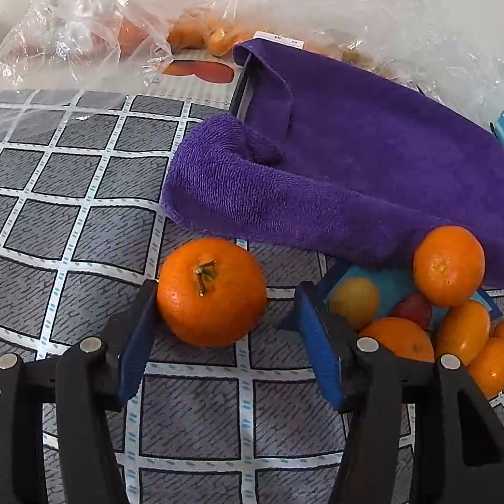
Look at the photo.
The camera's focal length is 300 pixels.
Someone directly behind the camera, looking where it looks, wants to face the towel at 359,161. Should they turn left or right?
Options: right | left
right
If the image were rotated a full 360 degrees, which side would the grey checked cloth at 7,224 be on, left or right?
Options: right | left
left
